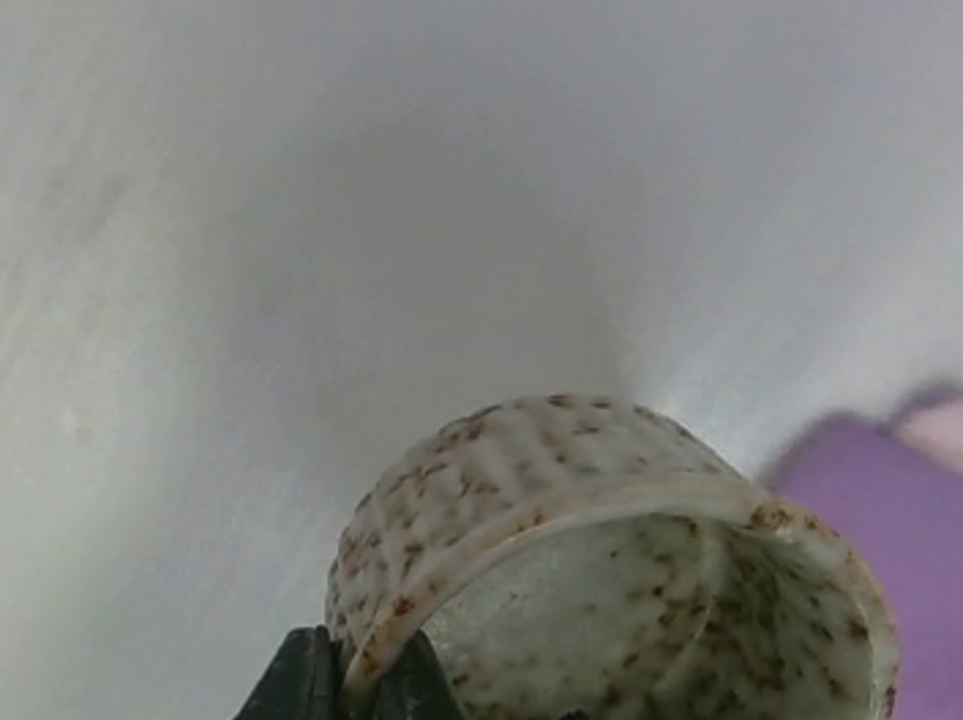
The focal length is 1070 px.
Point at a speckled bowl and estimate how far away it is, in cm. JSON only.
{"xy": [656, 631], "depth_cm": 16.9}
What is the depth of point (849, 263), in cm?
17.9
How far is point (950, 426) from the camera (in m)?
0.189
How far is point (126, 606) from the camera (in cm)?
20.7
